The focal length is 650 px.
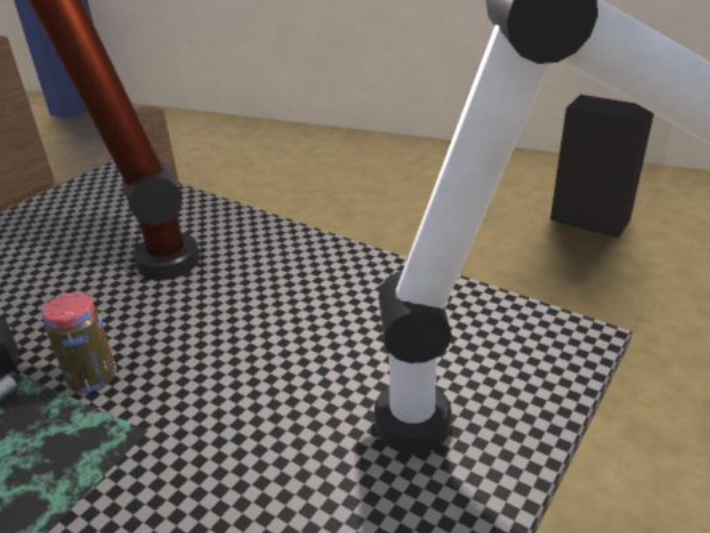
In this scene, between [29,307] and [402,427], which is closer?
[402,427]

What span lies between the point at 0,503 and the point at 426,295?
535mm

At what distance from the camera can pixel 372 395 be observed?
856 millimetres

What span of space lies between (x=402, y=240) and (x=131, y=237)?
128.7 centimetres

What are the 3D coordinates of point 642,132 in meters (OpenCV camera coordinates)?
(0.921, -0.428, 2.093)

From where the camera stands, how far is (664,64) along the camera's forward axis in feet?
1.699

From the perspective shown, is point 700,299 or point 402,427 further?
point 700,299

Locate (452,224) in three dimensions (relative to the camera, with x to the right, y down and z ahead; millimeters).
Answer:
(92, -40, 619)

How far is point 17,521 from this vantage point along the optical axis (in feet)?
2.363

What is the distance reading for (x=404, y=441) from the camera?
759mm

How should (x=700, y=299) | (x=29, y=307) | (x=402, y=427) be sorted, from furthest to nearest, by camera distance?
1. (x=700, y=299)
2. (x=29, y=307)
3. (x=402, y=427)

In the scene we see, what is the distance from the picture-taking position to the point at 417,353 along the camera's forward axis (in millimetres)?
691

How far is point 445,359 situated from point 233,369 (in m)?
0.293

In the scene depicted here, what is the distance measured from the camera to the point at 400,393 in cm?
74.7

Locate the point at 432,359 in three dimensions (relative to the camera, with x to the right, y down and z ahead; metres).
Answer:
(0.082, 0.098, 0.697)

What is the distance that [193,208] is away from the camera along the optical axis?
1294mm

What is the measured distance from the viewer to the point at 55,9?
0.843m

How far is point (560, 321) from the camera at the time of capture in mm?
962

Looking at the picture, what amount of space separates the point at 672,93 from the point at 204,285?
763 millimetres

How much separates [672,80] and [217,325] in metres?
0.696

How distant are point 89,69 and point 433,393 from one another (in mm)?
632

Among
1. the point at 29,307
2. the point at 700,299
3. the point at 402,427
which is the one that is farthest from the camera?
the point at 700,299
